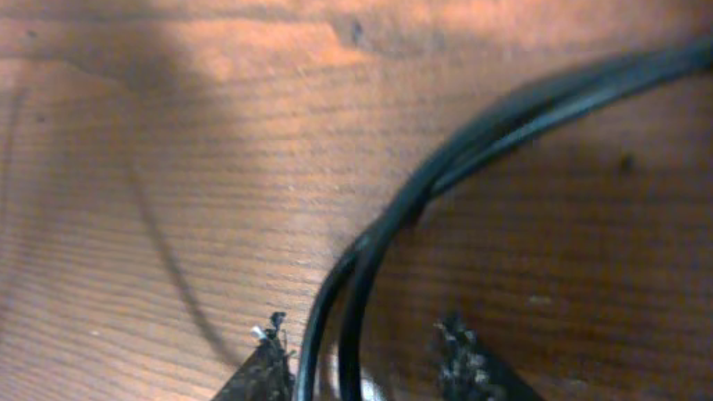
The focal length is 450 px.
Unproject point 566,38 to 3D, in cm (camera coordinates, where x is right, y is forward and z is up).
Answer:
(4.3, 9.3, 3.3)

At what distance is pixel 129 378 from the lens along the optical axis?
5.77 inches

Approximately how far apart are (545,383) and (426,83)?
70 mm

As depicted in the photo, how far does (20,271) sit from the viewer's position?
17.5cm

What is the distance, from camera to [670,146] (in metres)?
0.084

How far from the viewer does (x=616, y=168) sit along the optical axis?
3.47 inches

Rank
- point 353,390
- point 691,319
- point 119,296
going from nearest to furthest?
1. point 691,319
2. point 353,390
3. point 119,296

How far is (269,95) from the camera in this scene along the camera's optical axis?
0.408ft

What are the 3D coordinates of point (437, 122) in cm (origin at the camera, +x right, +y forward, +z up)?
(1.9, 10.4, 1.8)

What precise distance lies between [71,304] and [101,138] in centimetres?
6.2

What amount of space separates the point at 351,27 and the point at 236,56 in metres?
0.037

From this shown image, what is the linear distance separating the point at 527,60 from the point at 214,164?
0.290 ft

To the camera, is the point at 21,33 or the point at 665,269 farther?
the point at 21,33

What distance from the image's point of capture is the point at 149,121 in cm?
14.5

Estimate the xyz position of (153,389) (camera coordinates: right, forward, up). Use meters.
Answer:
(-0.065, 0.142, -0.061)

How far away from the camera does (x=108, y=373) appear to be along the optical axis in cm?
15.1

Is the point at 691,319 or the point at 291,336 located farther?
the point at 291,336

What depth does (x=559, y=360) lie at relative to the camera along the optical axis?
0.299 feet

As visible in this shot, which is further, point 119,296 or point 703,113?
point 119,296

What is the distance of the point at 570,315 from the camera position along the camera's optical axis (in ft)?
0.297

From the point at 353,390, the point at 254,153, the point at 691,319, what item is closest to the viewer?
the point at 691,319

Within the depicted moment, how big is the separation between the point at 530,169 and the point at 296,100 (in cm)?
6.2
